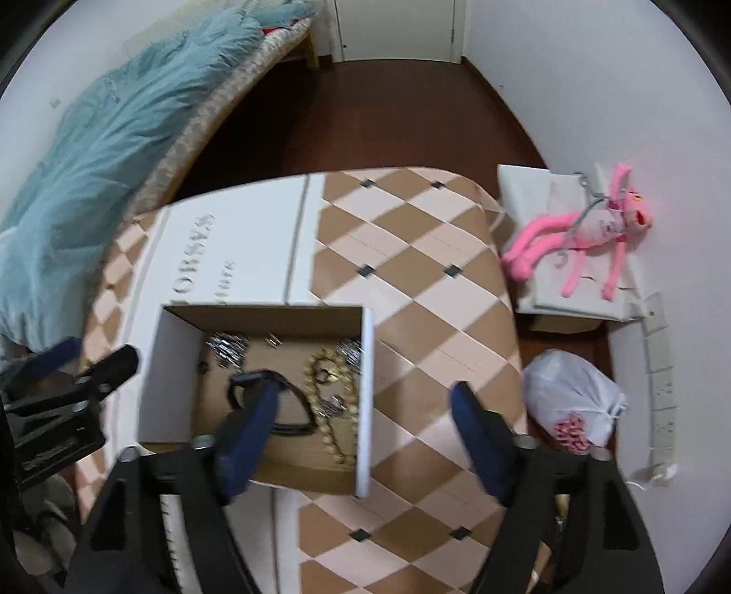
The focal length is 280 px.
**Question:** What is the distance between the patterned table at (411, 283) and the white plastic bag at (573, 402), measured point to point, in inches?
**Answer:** Roughly 19.7 inches.

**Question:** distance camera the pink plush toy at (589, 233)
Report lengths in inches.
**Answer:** Roughly 19.1 inches.

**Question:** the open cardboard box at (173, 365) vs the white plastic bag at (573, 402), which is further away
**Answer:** The white plastic bag.

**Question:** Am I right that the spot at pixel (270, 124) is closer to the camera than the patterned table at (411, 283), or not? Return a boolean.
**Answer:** False

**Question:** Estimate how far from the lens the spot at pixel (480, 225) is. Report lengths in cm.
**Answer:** Roughly 27.8 centimeters.

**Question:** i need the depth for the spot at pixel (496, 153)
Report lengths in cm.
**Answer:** Roughly 95.4 centimeters.

